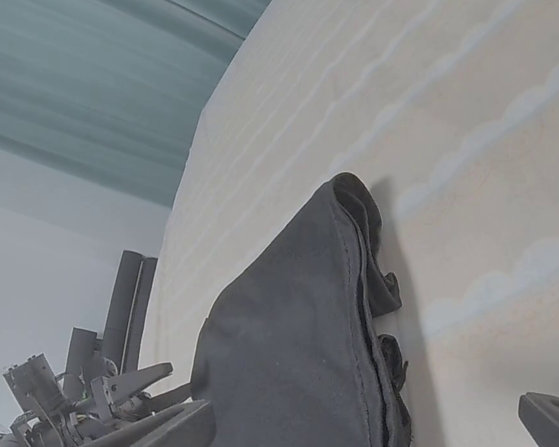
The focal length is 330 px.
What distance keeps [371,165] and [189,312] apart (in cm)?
45.4

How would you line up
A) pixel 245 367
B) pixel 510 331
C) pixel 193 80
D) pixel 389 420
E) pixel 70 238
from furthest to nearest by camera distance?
pixel 70 238
pixel 193 80
pixel 245 367
pixel 389 420
pixel 510 331

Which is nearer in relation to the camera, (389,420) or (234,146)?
(389,420)

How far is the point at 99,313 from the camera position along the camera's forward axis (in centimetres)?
240.3

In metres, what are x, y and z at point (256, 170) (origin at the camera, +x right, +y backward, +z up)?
(-0.033, -0.475, 0.073)

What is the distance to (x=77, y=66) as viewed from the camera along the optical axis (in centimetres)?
173.5

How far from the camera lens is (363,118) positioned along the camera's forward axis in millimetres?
267

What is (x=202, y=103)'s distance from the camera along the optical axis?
192.6cm

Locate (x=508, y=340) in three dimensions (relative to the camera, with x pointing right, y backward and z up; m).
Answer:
(0.091, -0.110, -0.048)

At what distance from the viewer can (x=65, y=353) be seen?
84.37 inches

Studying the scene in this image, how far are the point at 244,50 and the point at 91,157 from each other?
5.582ft

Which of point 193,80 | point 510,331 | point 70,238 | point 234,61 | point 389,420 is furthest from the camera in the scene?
point 70,238

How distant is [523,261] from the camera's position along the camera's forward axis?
11.5 cm

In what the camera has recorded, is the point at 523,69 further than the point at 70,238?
No

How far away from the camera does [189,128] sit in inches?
82.45

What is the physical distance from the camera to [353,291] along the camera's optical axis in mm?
177

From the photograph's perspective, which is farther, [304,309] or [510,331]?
[304,309]

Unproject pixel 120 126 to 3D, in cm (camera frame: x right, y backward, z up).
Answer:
(-104.5, -210.6, 61.9)

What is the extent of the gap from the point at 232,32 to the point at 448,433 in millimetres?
1791

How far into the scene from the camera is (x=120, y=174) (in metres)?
2.496

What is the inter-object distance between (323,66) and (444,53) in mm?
209

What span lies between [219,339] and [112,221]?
2.490 metres

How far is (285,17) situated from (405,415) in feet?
2.764
